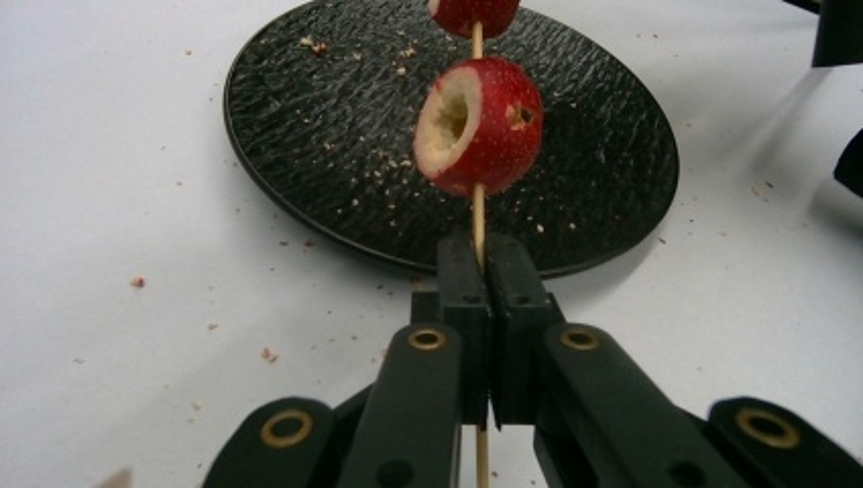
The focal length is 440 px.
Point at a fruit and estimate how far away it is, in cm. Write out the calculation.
Location: (477, 137)
Edge pixels: (466, 196), (493, 58)
Apparent span = √((493 − 466)² + (196 − 58)²) = 141 px
Real span ≈ 2.8 cm
Depth = focal length × real span ÷ apparent span = 440 × 2.8 ÷ 141 = 8.7 cm
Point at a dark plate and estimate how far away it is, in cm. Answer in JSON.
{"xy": [322, 110], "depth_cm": 20.2}
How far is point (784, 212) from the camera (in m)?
0.23
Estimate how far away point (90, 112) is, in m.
0.20
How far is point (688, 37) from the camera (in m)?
0.33
